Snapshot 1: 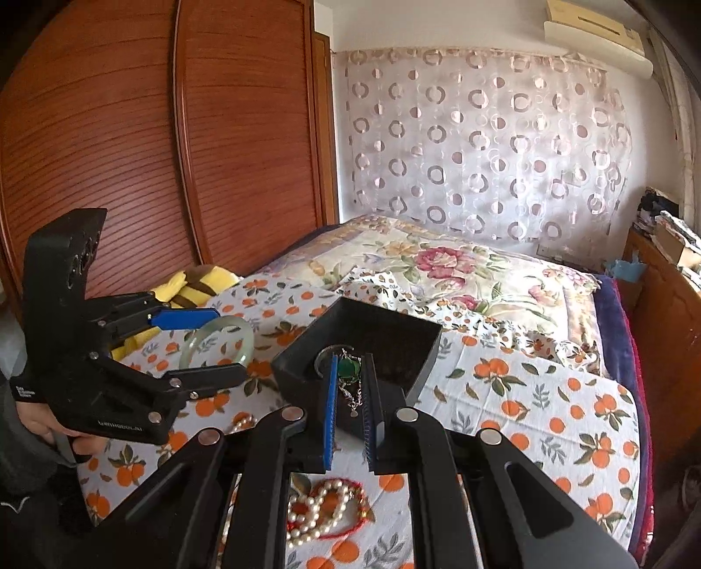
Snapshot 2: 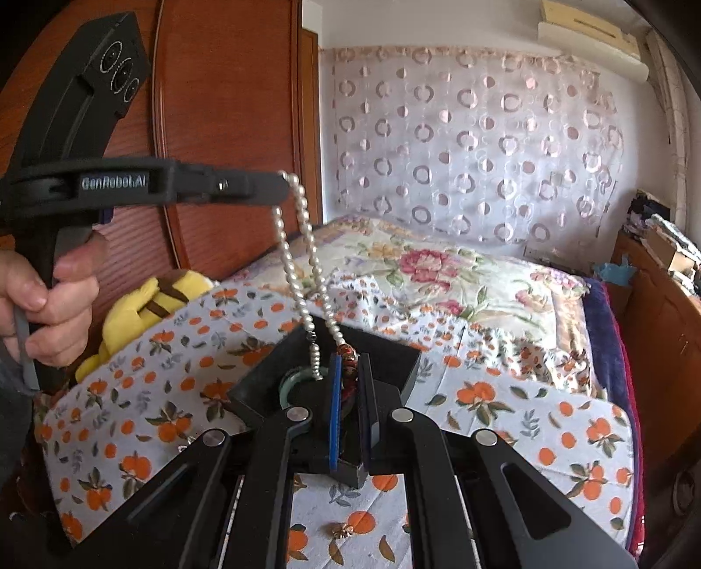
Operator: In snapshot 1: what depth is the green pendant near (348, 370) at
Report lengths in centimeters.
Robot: It's 11.8 cm away.
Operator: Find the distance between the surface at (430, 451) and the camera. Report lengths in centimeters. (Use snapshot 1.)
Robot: Close to 6.2 cm.
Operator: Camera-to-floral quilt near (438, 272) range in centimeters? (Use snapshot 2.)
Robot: It's about 103.3 cm away.
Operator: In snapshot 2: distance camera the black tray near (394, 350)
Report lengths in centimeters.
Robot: The black tray near (394, 350) sits about 24.6 cm away.
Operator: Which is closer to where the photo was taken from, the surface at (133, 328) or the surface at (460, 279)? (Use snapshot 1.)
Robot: The surface at (133, 328), it seems.
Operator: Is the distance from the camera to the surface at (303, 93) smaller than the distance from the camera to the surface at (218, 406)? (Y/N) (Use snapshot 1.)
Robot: N
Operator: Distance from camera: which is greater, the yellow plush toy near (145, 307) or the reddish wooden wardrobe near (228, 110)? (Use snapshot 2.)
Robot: Looks like the reddish wooden wardrobe.
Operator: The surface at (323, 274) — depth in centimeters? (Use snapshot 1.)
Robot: Somewhere near 97.8 cm.
